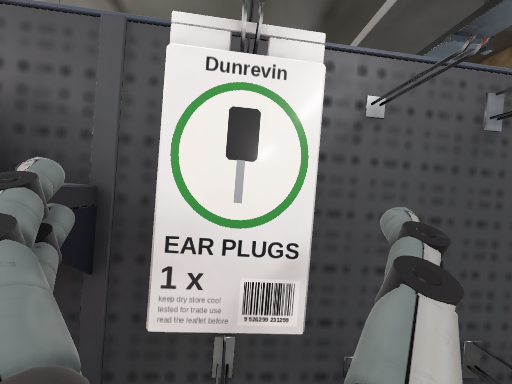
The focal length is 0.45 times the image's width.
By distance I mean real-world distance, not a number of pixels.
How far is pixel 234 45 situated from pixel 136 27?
12.2 cm

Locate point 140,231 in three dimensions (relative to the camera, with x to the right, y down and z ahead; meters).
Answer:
(-0.146, 0.050, 0.301)

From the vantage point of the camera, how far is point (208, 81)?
0.188 meters

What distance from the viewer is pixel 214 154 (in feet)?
0.623

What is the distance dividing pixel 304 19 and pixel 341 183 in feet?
6.179

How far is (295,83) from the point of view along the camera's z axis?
19.5cm

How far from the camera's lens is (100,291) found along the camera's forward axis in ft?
0.966

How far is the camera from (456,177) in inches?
13.46

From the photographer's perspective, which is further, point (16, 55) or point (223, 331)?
point (16, 55)

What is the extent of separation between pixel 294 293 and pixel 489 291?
0.352 metres

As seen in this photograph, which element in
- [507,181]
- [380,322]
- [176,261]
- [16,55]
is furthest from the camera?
[507,181]

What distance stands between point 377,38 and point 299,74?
7.239 feet

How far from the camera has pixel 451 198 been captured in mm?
342

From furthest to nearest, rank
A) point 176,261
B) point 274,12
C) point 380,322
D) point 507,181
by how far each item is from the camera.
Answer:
point 274,12, point 507,181, point 176,261, point 380,322

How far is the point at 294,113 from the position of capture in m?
0.195

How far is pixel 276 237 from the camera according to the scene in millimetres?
196

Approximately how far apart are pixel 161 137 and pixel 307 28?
208.0cm

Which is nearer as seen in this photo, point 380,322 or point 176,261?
point 380,322

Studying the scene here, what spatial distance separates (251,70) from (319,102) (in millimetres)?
61

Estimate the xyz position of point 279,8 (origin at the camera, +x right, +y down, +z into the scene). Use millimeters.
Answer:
(162, -1262, 1641)

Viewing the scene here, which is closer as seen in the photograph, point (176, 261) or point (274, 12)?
point (176, 261)

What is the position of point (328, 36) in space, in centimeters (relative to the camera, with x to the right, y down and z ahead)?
(57.5, -123.3, 189.2)

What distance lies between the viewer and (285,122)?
0.195 m
